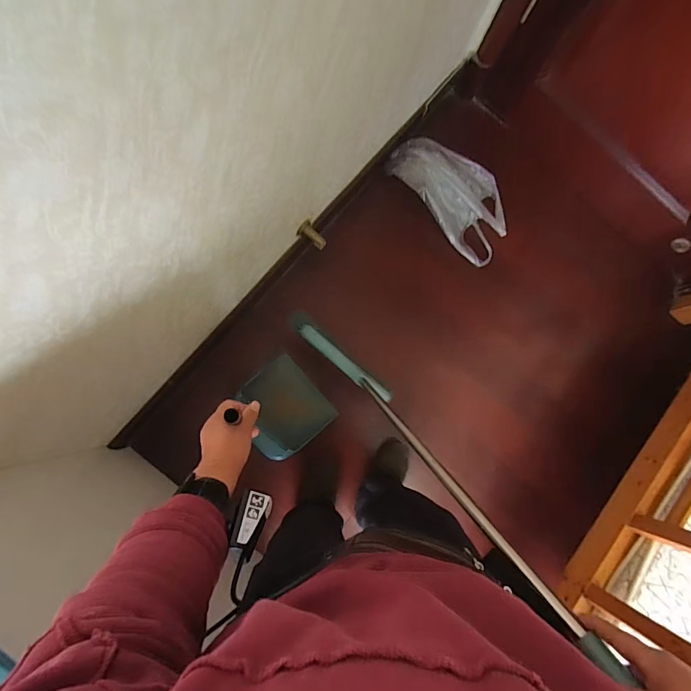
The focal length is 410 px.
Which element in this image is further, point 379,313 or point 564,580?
point 379,313

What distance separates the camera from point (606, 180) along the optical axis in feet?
4.19

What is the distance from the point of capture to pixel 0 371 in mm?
483

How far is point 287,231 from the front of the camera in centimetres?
102.4

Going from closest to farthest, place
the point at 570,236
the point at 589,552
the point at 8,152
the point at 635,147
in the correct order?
1. the point at 8,152
2. the point at 589,552
3. the point at 635,147
4. the point at 570,236

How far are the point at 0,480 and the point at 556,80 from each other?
5.179 ft

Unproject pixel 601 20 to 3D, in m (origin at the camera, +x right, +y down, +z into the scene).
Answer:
(0.640, -0.814, 1.024)

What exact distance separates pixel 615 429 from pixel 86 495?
5.128ft

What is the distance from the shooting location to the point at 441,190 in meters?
1.24

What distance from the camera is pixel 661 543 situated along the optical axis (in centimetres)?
85.9

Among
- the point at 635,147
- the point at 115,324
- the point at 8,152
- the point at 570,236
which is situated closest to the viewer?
the point at 8,152

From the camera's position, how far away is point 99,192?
0.43 m

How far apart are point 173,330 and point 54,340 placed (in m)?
0.31

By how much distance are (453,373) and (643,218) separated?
745mm

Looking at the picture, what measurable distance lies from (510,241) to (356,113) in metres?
0.66

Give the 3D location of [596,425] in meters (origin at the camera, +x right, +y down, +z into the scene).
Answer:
(0.893, 0.283, 1.454)

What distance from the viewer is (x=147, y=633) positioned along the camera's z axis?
25.0cm

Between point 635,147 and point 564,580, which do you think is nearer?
point 564,580

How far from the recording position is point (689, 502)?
33.23 inches

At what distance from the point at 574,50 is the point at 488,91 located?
0.867 ft

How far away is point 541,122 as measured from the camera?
1277 millimetres

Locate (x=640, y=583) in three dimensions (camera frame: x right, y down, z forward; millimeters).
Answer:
(610, 492, 845)

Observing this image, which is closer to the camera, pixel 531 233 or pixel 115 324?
pixel 115 324
